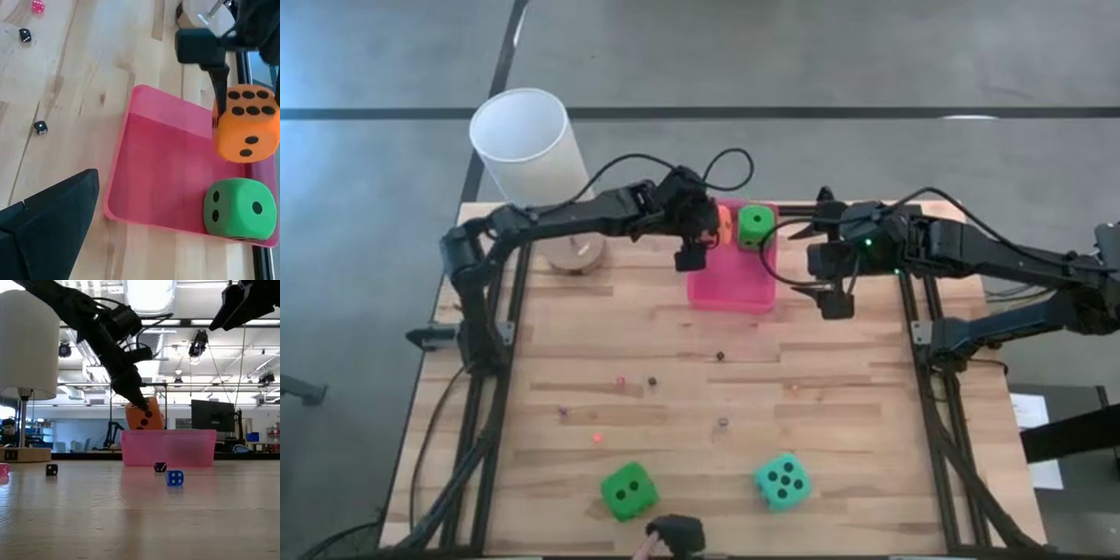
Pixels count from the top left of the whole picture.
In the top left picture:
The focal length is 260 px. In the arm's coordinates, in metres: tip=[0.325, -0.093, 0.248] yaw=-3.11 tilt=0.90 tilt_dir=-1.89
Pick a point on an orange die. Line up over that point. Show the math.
Orange die: at (248, 123)
Spot straight below the gripper: (98, 237)
Error right in the picture: about 0.136 m
Error up in the picture: about 0.122 m
Picture right, in the arm's axes = (cos(yaw), sin(yaw)) = (cos(-3.11), sin(-3.11)) = (-1.000, -0.032)
Picture up, in the arm's axes = (-sin(yaw), cos(yaw)) = (0.032, -1.000)
Move = error right * picture right + error up * picture up = 0.136 * (-1.000, -0.032) + 0.122 * (0.032, -1.000) = (-0.132, -0.126) m
Target = tip + move = (0.325, -0.093) + (-0.132, -0.126) = (0.193, -0.219) m
Length of the move = sqrt((-0.132)^2 + (-0.126)^2) = 0.182 m
Lined up already (within 0.02 m)? 0.182 >= 0.02, so no
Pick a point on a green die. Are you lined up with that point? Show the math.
Green die: at (238, 209)
Spot straight below the gripper: (98, 237)
Error right in the picture: about 0.164 m
Error up in the picture: about 0.036 m
Picture right, in the arm's axes = (cos(yaw), sin(yaw)) = (cos(-3.11), sin(-3.11)) = (-1.000, -0.032)
Picture up, in the arm's axes = (-sin(yaw), cos(yaw)) = (0.032, -1.000)
Move = error right * picture right + error up * picture up = 0.164 * (-1.000, -0.032) + 0.036 * (0.032, -1.000) = (-0.163, -0.041) m
Target = tip + move = (0.325, -0.093) + (-0.163, -0.041) = (0.162, -0.134) m
Length of the move = sqrt((-0.163)^2 + (-0.041)^2) = 0.168 m
Lined up (within 0.02 m)? 0.168 >= 0.02, so no
